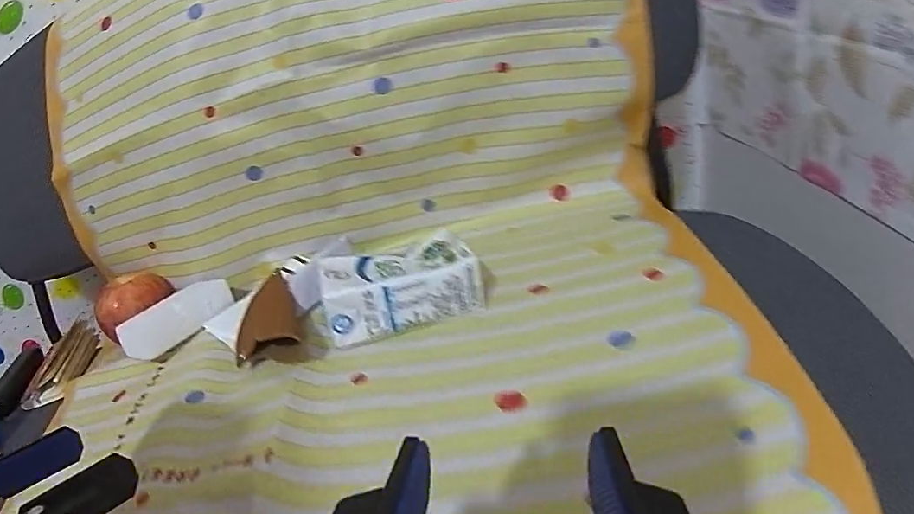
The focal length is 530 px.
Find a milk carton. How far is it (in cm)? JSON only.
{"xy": [374, 295], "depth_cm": 33.3}
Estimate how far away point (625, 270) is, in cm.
37.3
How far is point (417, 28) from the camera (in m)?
0.376
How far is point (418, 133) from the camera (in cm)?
42.4
